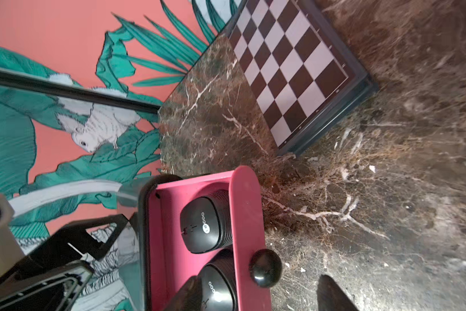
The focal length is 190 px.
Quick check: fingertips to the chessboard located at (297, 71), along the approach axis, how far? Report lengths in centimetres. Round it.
21 centimetres
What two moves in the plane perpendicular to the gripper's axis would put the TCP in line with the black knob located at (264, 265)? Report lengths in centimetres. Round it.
Right: 1 centimetre, down: 5 centimetres
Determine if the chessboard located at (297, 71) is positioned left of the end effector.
No
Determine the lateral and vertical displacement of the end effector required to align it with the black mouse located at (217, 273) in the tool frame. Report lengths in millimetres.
Left: 41 millimetres, down: 78 millimetres
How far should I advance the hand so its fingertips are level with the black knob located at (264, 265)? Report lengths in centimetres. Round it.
5 centimetres
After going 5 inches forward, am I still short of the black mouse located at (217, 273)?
No
